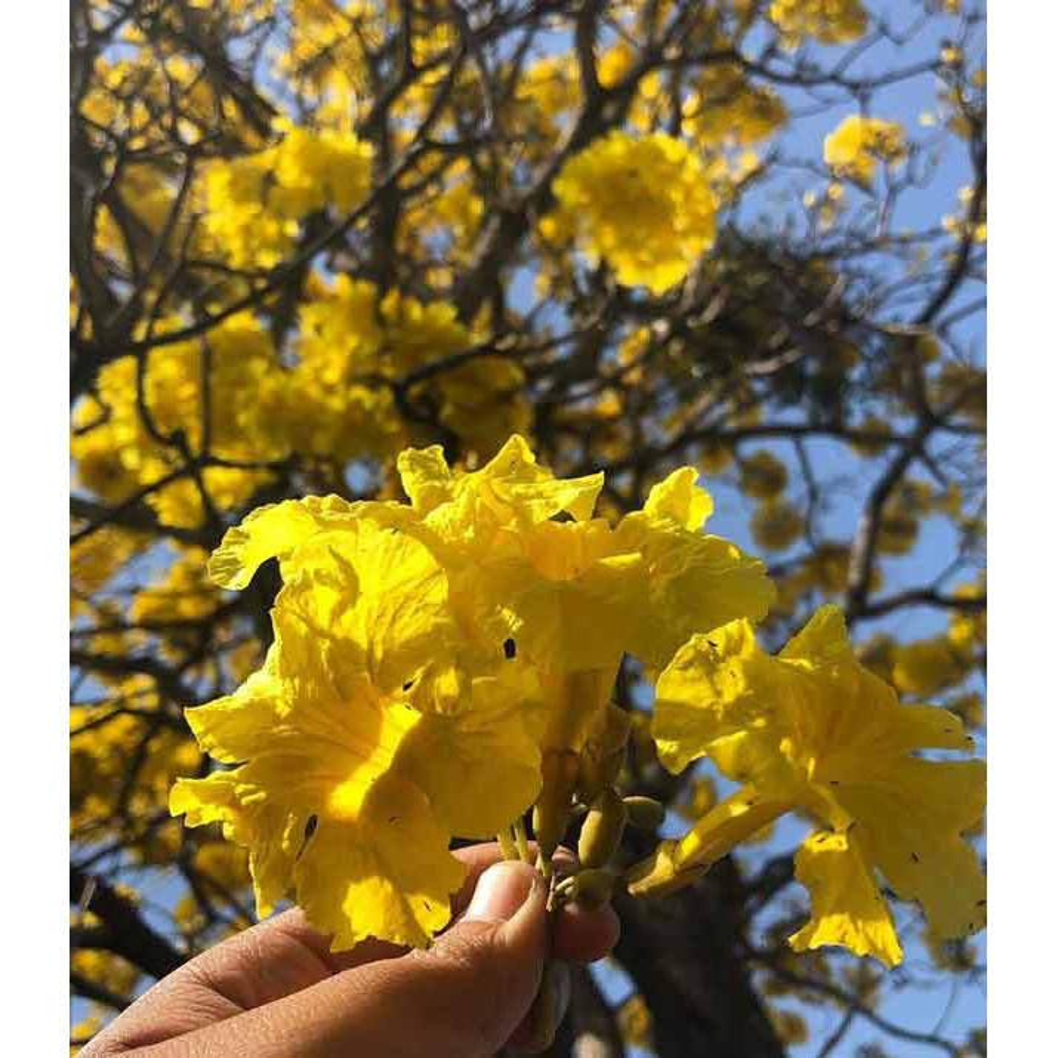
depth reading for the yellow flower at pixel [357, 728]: 0.286 m
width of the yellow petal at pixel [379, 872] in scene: 0.028 m
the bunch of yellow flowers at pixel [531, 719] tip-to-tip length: 0.144 m
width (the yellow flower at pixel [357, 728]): 0.077 m
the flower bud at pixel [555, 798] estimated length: 0.020 m
